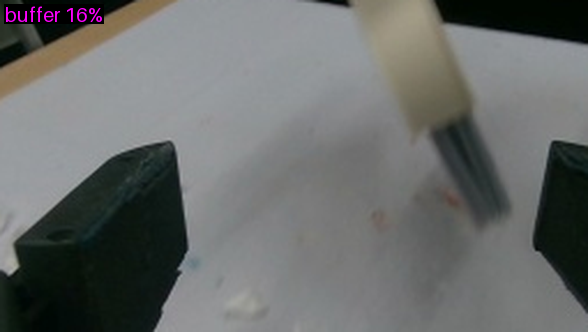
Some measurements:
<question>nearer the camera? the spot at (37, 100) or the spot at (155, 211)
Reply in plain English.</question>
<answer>Comparing the spot at (37, 100) with the spot at (155, 211), the nearer to the camera is the spot at (155, 211).</answer>
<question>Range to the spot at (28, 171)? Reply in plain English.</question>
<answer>The distance between the lens and the spot at (28, 171) is 360 millimeters.</answer>
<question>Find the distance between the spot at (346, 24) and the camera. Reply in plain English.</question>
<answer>The image puts the spot at (346, 24) at a depth of 496 millimeters.</answer>
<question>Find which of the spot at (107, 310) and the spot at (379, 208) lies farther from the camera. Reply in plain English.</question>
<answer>Comparing the spot at (107, 310) with the spot at (379, 208), the object at greater depth is the spot at (379, 208).</answer>
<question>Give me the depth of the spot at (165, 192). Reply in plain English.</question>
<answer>In camera coordinates, the spot at (165, 192) has a depth of 99 millimeters.</answer>
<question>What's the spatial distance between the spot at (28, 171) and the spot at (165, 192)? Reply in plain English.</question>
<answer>distance from the spot at (28, 171) to the spot at (165, 192) is roughly 305 millimeters</answer>
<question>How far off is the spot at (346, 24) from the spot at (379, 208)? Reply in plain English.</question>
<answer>Straight-line distance, the spot at (379, 208) to the spot at (346, 24): 262 millimeters.</answer>
